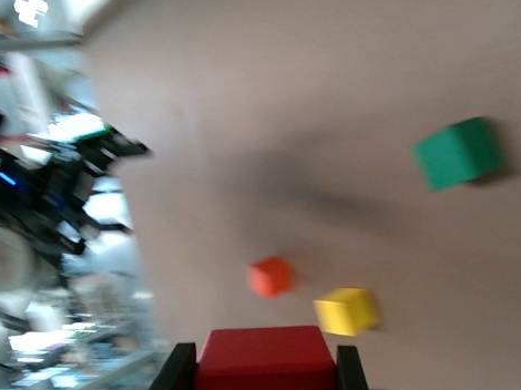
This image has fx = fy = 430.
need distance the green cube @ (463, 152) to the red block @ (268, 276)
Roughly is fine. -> Straight line: 0.43 m.
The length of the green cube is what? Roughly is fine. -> 0.07 m.
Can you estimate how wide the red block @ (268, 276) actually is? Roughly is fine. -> My estimate is 0.07 m.
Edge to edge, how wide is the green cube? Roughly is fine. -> Around 0.05 m across.
